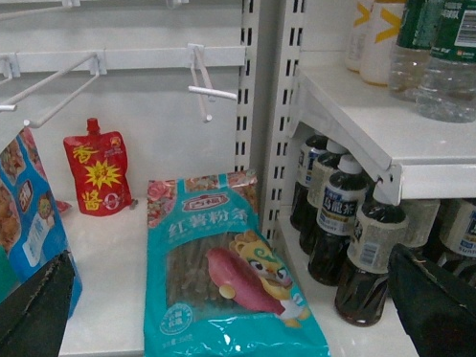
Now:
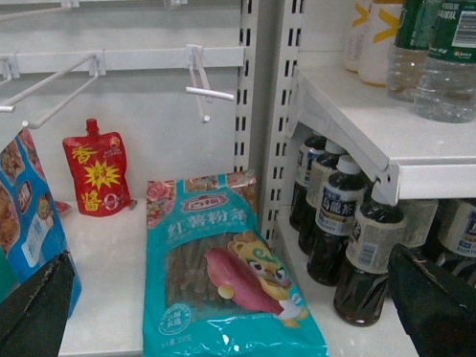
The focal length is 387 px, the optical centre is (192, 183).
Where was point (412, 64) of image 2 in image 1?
[414, 64]
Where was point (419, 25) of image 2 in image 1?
[421, 24]
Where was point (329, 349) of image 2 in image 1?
[331, 349]
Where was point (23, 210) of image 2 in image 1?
[24, 209]
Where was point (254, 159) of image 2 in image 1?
[255, 158]
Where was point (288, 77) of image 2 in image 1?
[290, 76]
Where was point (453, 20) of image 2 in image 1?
[456, 19]
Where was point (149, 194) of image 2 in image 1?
[150, 194]
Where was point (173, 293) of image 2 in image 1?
[175, 293]
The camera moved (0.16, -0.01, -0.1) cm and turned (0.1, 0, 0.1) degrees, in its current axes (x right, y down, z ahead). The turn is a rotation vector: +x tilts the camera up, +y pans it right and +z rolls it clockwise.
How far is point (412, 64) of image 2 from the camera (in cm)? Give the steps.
Match in image 1: (414, 64)
Lens distortion: small
Without the rotation = (414, 64) rotated by (-0.1, 0, -0.1) degrees = (414, 64)
Disparity in x = 414 − 412 = 2 px, too small to triangulate
Depth by eye ≈ 44.1 cm
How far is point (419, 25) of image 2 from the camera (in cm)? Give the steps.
Match in image 1: (421, 24)
Lens distortion: small
Without the rotation = (421, 24) rotated by (-0.1, 0, -0.1) degrees = (421, 24)
Disparity in x = 421 − 419 = 2 px, too small to triangulate
Depth by eye ≈ 42.1 cm
